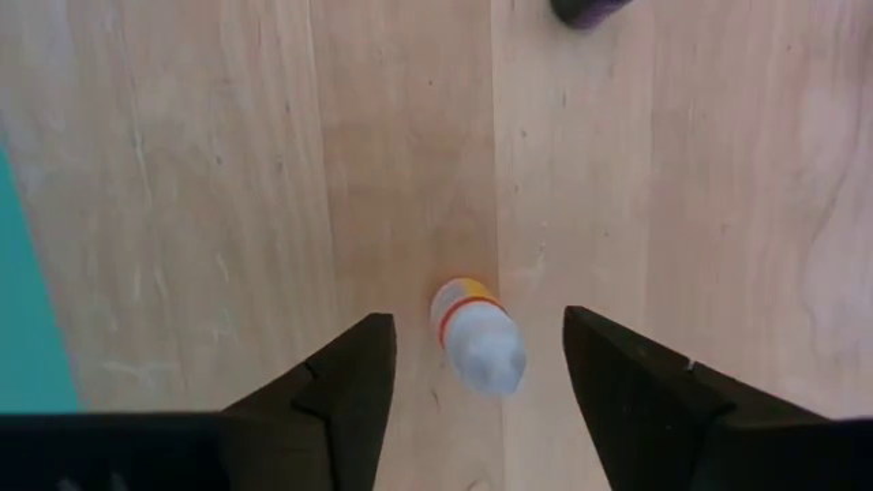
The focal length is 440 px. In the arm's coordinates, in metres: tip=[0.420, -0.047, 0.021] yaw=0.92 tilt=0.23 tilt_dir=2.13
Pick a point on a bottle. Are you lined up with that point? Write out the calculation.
Bottle: at (478, 332)
Spot straight below the gripper: (481, 322)
Error right in the image: about -0.002 m
Error up in the image: about 0.000 m
Image right, in the arm's axes = (cos(yaw), sin(yaw)) = (cos(0.92), sin(0.92)) = (0.606, 0.796)
Image up, in the arm's axes = (-sin(yaw), cos(yaw)) = (-0.796, 0.606)
Move = error right * image right + error up * image up = -0.002 * (0.606, 0.796) + 0.000 * (-0.796, 0.606) = (-0.001, -0.002) m
Goal = tip + move = (0.420, -0.047) + (-0.001, -0.002) = (0.419, -0.049) m
Distance to move = sqrt((-0.001)^2 + (-0.002)^2) = 0.002 m
Lined up (within 0.02 m)? 0.002 < 0.02, so yes
